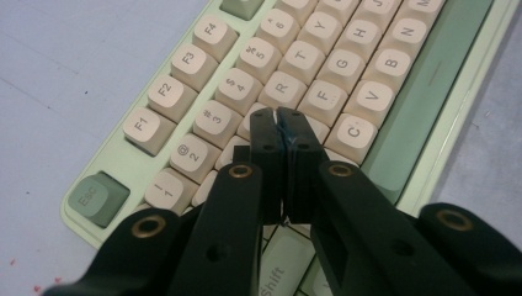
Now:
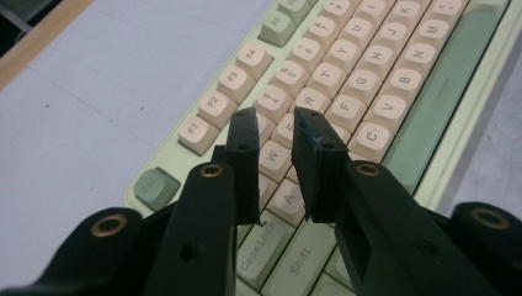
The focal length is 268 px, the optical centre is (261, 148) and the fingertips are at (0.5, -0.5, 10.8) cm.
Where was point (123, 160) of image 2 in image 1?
[65, 157]
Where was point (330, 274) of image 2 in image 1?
[306, 293]
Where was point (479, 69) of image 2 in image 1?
[474, 48]
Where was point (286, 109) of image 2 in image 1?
[254, 98]
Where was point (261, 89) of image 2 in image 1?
[224, 73]
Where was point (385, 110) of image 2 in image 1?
[369, 100]
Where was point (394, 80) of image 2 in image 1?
[379, 64]
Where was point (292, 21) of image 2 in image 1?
out of view
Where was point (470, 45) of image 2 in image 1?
[466, 20]
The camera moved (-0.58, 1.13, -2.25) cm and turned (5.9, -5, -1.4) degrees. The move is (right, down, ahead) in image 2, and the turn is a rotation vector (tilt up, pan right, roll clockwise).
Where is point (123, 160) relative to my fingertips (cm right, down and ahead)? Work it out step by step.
In image 1: (65, 157)
Lens distortion: small
Without the rotation = (65, 157) rotated by (-5.9, 5, 1.4) degrees = (97, 179)
Shift in x = 97 - 123 = -26 px
Pixels from centre = 97 - 261 = -164 px
Depth = (focal length * move right - pixels from centre * move ahead) / shift = (268 * (-0.58) - (-164) * (-2.25)) / (-26) = (-155.44 - 369) / (-26) = -524.44 / (-26) = 20.2 cm
Right of the camera = (x - centre x) * depth / focal length = (123 - 261) * 20.2 / 268 = -10.4 cm
Down from the camera = (y - centre y) * depth / focal length = (160 - 148) * 20.2 / 268 = 0.9 cm
Offset = (right, down, depth) - fingertips = (-10.4, 0.9, 20.2) - (0.5, -0.5, 10.8) = (-10.9, 1.4, 9.4) cm
Between the fingers? no
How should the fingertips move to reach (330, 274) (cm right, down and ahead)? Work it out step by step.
In image 1: (306, 293)
Lens distortion: small
Without the rotation = (306, 293) rotated by (-5.9, 5, 1.4) degrees = (330, 336)
Shift in y = 336 - 274 = 62 px
Pixels from centre = 336 - 148 = 188 px
Depth = (focal length * move down - pixels from centre * move ahead) / shift = (268 * 1.13 - 188 * (-2.25)) / 62 = (302.84 - (-423)) / 62 = 725.84 / 62 = 11.7 cm
Right of the camera = (x - centre x) * depth / focal length = (330 - 261) * 11.7 / 268 = 3.0 cm
Down from the camera = (y - centre y) * depth / focal length = (274 - 148) * 11.7 / 268 = 5.5 cm
Offset = (right, down, depth) - fingertips = (3.0, 5.5, 11.7) - (0.5, -0.5, 10.8) = (2.5, 6.0, 0.9) cm
Between the fingers? no
